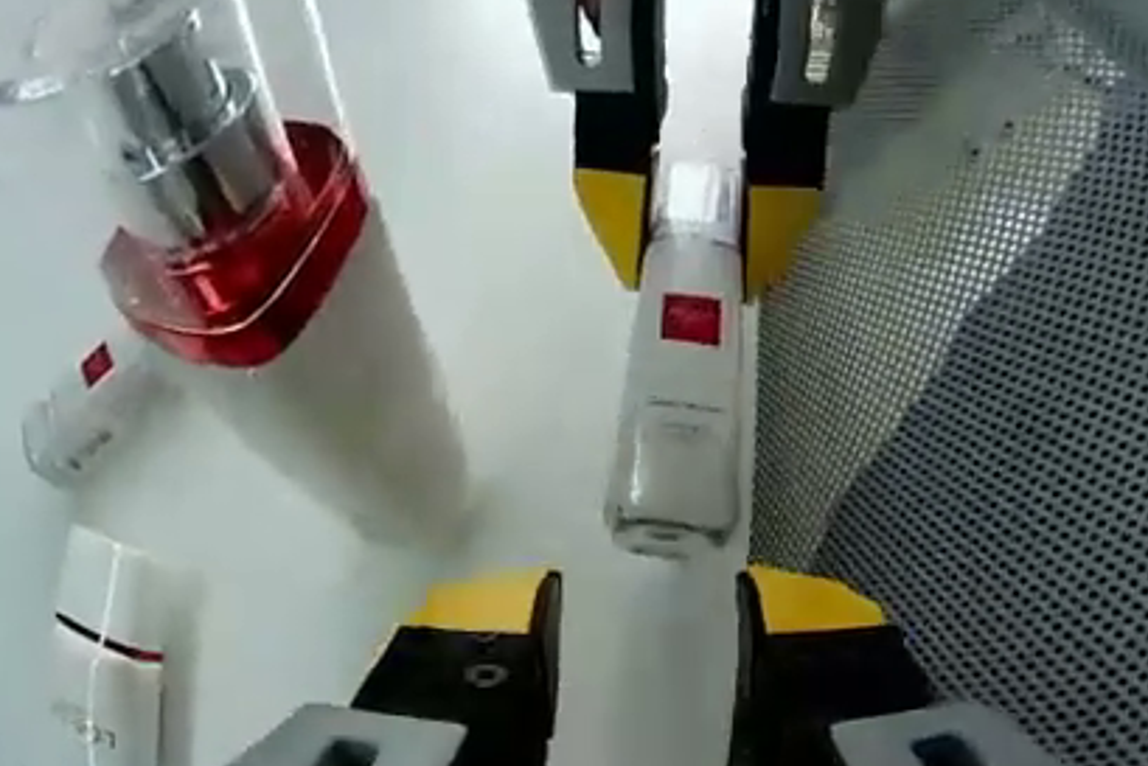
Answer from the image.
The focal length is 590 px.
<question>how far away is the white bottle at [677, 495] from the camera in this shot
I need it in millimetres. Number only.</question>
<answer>121</answer>
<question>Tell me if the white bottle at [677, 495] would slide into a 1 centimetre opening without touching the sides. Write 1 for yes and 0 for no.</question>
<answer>0</answer>
